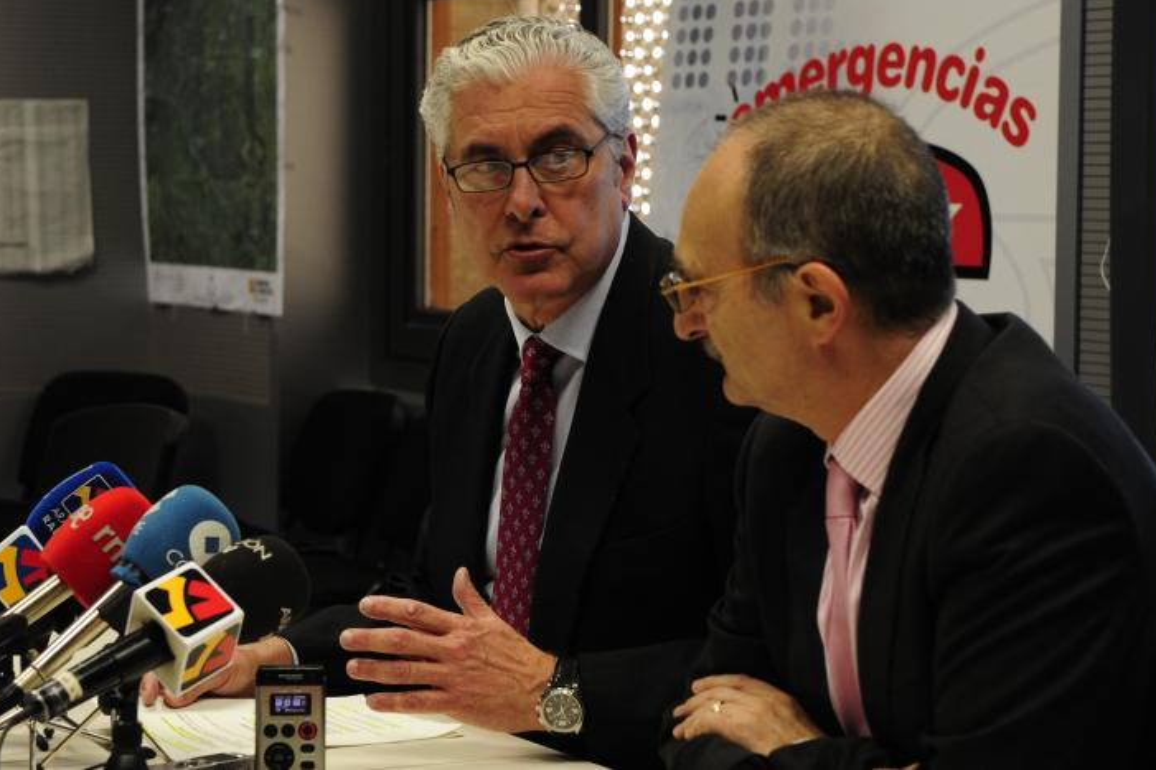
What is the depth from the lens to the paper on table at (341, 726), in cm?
231.1
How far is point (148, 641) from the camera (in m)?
1.811
